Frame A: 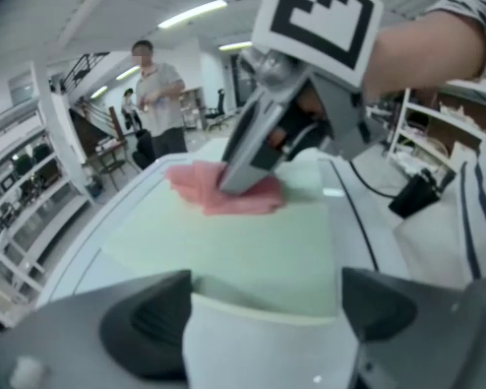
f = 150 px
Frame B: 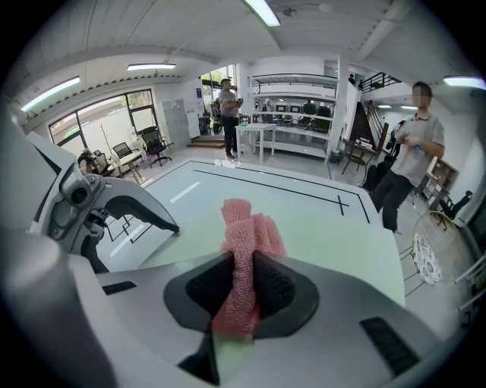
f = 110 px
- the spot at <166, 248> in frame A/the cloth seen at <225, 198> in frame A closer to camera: the spot at <166, 248> in frame A
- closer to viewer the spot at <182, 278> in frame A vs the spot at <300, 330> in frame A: the spot at <182, 278> in frame A
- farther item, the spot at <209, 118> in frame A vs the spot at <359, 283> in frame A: the spot at <209, 118> in frame A
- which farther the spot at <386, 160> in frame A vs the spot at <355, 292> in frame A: the spot at <386, 160> in frame A
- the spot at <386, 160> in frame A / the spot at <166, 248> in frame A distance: 291.1 cm
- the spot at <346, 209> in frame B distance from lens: 23.2 cm
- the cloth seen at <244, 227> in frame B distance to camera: 10.6 cm
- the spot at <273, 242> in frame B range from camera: 11.3 cm
